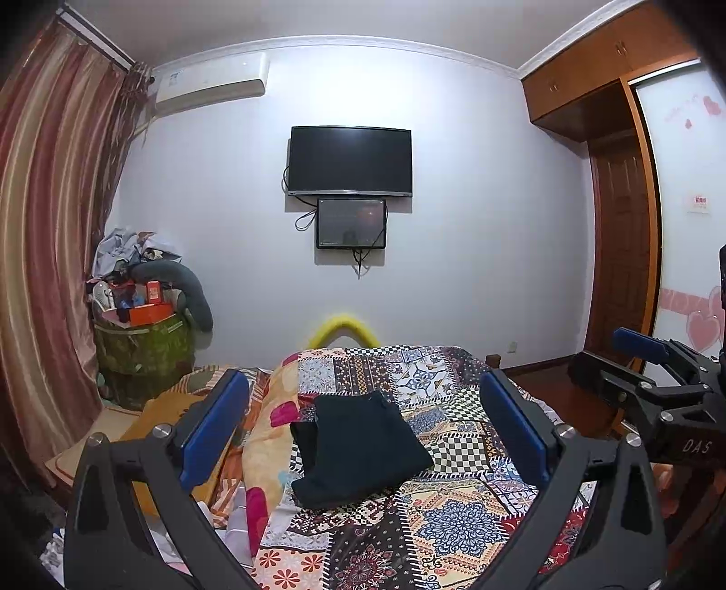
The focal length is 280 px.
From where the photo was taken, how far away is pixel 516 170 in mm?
1717

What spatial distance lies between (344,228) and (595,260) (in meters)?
2.19

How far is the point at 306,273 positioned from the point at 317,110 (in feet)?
3.51

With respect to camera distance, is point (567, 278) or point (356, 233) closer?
point (356, 233)

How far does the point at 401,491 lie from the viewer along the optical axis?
41.0 centimetres

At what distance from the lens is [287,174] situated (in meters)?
1.49

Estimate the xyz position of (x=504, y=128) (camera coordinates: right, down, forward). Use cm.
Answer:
(106.8, -124.5, 165.0)

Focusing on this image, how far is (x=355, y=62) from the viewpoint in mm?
1448

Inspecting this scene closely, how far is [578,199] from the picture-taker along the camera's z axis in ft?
6.01

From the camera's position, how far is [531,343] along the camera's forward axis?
77.70 inches

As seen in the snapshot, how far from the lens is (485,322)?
6.142ft

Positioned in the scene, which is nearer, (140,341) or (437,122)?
(140,341)

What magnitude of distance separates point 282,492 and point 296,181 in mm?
1512

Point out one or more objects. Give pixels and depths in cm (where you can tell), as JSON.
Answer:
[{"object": "TV", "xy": [350, 161], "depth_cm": 151.7}, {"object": "full green hamper", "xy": [141, 345], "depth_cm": 112.8}, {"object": "wooden wardrobe", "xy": [617, 254]}, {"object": "floral duvet", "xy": [268, 436], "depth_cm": 63.9}, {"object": "patchwork bedspread", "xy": [458, 522], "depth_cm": 29.9}]

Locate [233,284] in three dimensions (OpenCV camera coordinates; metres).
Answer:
(-0.819, -0.052, 1.617)

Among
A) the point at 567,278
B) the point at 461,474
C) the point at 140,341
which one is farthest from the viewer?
the point at 567,278

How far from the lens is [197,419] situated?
8.0cm

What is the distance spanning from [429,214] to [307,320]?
101.3 centimetres
